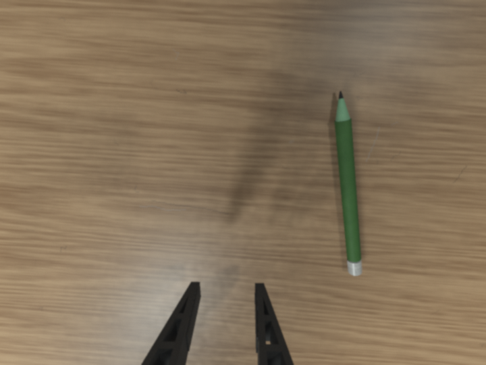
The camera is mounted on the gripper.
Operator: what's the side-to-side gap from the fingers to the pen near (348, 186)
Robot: Right by 6.3 centimeters.
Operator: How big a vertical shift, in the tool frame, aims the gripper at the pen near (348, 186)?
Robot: Up by 5.1 centimeters.
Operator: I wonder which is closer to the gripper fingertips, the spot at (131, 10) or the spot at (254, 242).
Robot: The spot at (254, 242).
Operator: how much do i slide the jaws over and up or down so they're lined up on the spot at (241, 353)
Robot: Right by 0.6 centimeters / down by 8.5 centimeters.
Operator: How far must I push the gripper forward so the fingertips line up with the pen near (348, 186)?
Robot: 2.1 centimeters.
